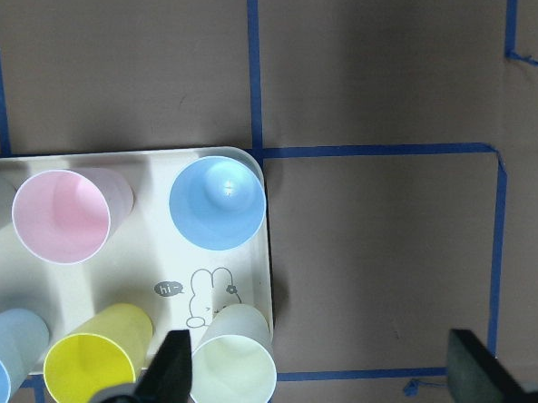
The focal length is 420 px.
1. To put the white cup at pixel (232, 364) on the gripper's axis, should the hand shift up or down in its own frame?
The gripper should go down.
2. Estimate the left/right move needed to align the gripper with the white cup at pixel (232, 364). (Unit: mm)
Around 73 mm left.
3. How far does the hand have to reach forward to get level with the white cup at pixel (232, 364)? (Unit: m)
0.247 m from the fingertips.
